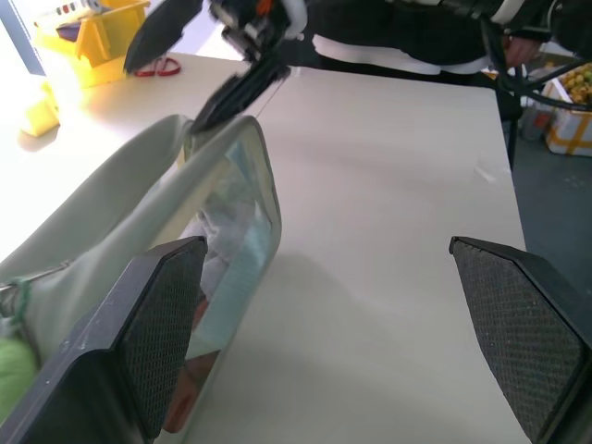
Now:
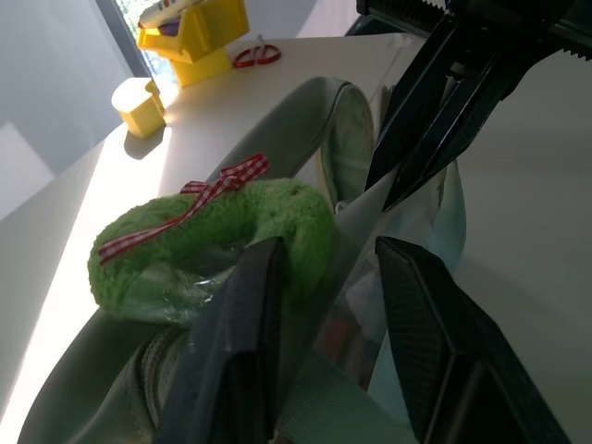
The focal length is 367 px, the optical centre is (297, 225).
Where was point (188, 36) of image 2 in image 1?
[87, 44]
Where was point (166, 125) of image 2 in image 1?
[61, 125]
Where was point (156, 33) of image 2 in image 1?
[54, 35]
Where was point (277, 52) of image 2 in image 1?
[178, 66]
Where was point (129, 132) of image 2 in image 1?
[22, 130]
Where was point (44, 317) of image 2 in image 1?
out of view
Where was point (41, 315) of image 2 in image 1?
out of view
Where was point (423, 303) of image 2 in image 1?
on the gripper
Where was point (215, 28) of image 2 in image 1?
[115, 38]
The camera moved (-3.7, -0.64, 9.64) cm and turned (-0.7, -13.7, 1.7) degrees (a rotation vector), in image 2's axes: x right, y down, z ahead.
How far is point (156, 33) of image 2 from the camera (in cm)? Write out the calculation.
In image 1: (54, 35)
Lens distortion: too large to triangulate
Depth by eye ≈ 60.3 cm
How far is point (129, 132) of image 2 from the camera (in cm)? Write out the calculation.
In image 1: (22, 130)
Lens distortion: too large to triangulate
Depth by eye ≈ 57.6 cm
